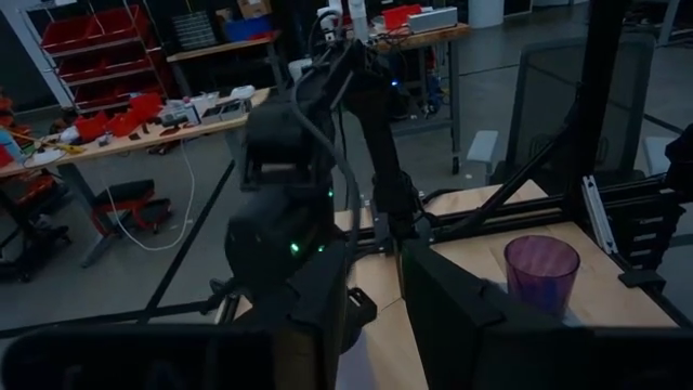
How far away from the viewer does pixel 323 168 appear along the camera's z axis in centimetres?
30.9

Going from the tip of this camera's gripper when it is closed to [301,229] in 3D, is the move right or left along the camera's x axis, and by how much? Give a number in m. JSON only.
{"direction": "left", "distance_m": 0.050}

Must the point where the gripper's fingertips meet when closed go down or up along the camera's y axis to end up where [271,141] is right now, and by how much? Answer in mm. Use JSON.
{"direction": "up", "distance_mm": 69}

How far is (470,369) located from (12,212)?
3624 millimetres

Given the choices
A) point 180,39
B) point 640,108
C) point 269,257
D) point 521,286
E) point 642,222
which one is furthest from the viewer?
point 180,39

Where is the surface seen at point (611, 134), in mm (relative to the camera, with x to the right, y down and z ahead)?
(1088, -264, 1440)

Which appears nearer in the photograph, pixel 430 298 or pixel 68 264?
pixel 430 298

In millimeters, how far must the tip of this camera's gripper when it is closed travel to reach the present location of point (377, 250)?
682

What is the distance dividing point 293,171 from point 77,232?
3.617 meters

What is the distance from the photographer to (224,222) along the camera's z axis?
2.767m

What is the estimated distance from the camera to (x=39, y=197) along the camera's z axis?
338.7cm

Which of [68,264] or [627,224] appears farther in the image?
[68,264]

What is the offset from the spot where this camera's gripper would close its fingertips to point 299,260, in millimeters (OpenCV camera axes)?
(-51, 31, 176)

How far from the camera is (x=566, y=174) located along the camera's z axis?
0.715 metres

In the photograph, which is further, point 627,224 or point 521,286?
point 627,224

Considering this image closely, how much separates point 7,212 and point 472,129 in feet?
12.668

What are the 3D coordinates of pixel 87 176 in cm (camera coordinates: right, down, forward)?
(-293.8, -25.1, 389.2)

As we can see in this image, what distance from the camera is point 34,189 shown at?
3425mm

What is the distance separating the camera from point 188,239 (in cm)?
262.2

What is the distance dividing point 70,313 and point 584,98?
2.795 m

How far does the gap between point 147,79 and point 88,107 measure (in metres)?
0.848

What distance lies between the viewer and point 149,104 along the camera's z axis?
8.372 ft

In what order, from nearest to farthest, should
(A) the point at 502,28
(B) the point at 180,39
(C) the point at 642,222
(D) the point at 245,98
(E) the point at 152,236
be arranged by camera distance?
(C) the point at 642,222 < (D) the point at 245,98 < (E) the point at 152,236 < (B) the point at 180,39 < (A) the point at 502,28

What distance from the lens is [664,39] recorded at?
13.766 feet

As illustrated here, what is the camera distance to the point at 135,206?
2741 millimetres

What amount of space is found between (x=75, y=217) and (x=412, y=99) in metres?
3.461

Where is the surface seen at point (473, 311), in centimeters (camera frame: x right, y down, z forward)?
(2.3, 2.0, 6.3)
